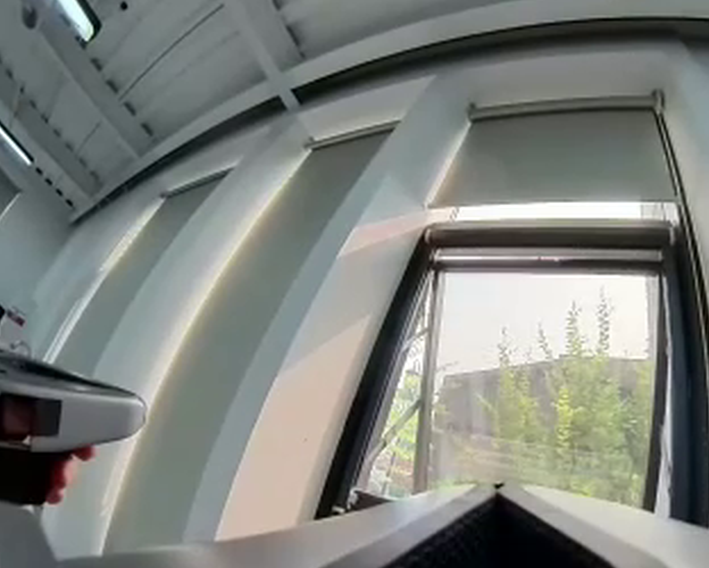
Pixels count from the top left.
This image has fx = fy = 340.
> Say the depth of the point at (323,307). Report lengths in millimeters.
approximately 727 mm
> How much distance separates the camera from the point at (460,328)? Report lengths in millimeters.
approximately 1006 mm
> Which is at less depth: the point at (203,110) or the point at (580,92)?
the point at (580,92)
